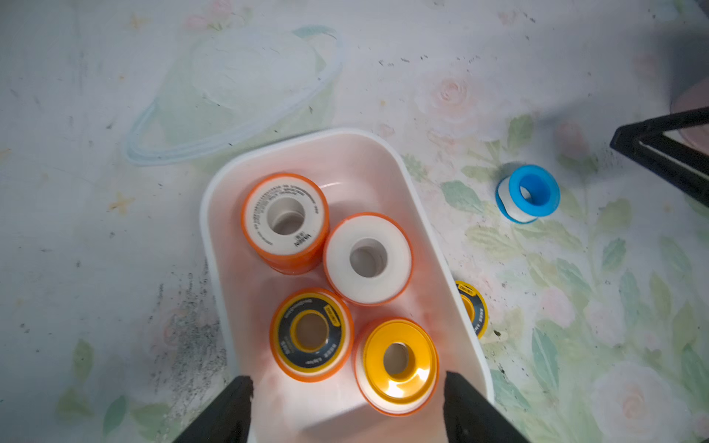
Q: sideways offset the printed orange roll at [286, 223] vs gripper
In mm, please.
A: 54 mm to the left
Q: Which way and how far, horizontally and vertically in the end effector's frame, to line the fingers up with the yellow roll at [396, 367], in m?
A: 0.041 m to the right, 0.096 m down
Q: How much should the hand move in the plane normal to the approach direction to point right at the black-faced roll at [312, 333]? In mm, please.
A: 28 mm to the left, 68 mm down
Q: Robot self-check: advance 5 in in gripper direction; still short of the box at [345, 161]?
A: yep
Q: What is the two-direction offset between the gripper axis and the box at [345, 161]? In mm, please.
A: 2 mm to the left, 39 mm up
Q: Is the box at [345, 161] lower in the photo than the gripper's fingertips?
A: nope
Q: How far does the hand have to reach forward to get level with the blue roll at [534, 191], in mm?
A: about 200 mm
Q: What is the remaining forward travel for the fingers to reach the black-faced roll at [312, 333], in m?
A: about 0.083 m
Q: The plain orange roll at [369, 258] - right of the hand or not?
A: yep
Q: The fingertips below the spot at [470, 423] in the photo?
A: nope
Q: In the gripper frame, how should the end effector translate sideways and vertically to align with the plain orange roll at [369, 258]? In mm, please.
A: 20 mm to the right, 32 mm down
